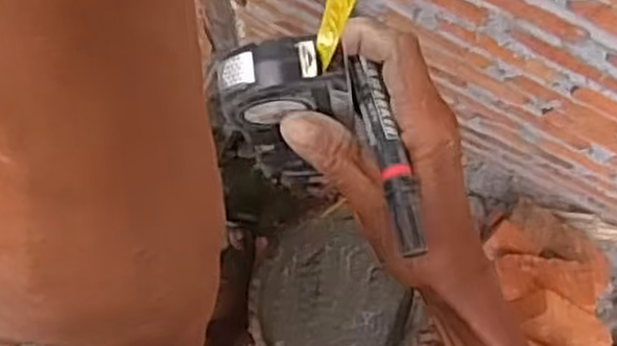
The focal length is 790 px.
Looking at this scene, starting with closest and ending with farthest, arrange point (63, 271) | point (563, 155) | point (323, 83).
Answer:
1. point (63, 271)
2. point (323, 83)
3. point (563, 155)

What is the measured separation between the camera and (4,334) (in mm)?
224

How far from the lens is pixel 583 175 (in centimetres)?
115.7

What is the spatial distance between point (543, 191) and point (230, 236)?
0.539 meters

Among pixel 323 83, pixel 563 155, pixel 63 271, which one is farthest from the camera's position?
pixel 563 155

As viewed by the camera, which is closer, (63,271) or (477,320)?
(63,271)

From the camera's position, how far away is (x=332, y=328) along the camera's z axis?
120.9 centimetres

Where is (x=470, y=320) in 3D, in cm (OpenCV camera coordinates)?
(8.2, 7.4, 39.1)

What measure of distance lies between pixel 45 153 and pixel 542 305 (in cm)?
105.0

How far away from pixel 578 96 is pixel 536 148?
10.17 inches

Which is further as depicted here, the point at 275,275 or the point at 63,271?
the point at 275,275

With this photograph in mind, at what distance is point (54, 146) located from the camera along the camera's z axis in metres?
0.155

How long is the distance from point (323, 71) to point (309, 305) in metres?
0.880

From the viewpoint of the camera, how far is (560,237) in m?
1.257

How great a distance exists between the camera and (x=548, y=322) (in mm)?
1116

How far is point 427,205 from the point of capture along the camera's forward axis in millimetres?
381

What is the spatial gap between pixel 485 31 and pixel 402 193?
51.5 centimetres

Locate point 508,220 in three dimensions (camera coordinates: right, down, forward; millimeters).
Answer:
(328, 78, 1269)

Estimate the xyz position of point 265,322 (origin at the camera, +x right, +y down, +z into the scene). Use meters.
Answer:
(-0.064, 0.228, 1.200)

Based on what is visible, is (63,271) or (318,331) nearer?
(63,271)

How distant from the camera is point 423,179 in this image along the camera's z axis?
38.0 cm

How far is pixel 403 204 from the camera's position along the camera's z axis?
37.0 centimetres

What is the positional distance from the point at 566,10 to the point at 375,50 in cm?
39.8
